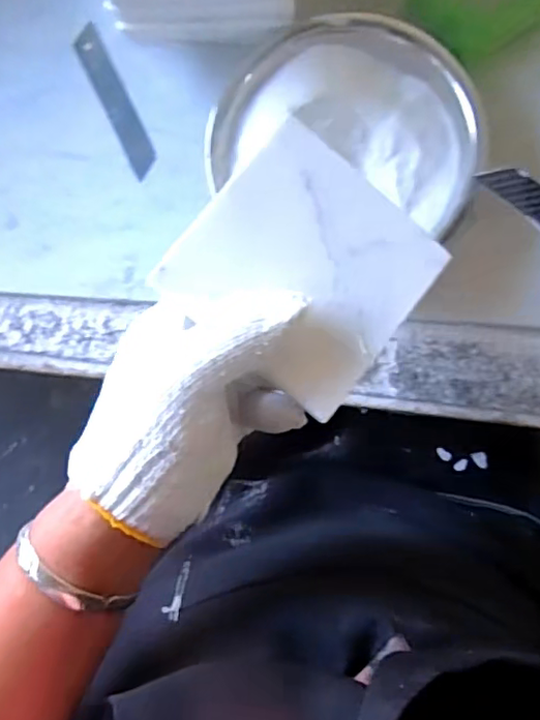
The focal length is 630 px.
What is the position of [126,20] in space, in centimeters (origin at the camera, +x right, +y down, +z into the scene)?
(-8.0, -18.8, 37.3)

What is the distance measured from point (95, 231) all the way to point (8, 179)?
6.5cm

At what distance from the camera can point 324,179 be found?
0.294 m

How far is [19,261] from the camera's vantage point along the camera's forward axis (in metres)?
0.403

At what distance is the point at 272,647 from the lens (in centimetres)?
29.5

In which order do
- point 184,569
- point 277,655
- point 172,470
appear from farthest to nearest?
point 184,569 > point 277,655 > point 172,470

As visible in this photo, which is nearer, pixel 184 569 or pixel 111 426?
pixel 111 426

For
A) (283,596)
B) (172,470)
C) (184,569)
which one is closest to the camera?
(172,470)

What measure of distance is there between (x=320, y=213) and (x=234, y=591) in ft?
0.721

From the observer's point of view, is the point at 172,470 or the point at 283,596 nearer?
the point at 172,470

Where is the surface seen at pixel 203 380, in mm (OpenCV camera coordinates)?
(-27, 9, 254)

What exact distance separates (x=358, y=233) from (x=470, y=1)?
182mm

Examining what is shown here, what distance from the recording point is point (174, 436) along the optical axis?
253 mm

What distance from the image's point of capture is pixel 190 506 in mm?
277

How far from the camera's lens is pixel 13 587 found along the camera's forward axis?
0.849ft

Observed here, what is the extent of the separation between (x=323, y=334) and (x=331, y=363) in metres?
0.014

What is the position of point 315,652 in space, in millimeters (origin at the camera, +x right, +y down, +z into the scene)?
(21, 138, 285)

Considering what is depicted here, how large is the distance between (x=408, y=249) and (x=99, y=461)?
16.9 centimetres

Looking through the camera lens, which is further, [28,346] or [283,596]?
[28,346]

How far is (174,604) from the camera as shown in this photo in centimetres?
35.1

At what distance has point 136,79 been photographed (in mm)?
412

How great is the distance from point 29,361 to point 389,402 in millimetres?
236

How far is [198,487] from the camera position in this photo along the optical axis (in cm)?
27.7
